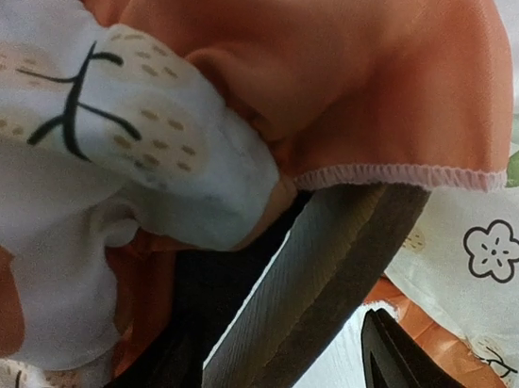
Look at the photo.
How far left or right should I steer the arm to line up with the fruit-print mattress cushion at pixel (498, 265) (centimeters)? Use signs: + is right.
+7.8
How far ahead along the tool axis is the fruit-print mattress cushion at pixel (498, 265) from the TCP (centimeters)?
0.8
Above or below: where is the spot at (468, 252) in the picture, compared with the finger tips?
above
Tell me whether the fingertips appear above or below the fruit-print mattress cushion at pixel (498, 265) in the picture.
below
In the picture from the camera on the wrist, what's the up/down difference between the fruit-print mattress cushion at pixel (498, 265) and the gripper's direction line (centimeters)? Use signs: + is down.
-1.2
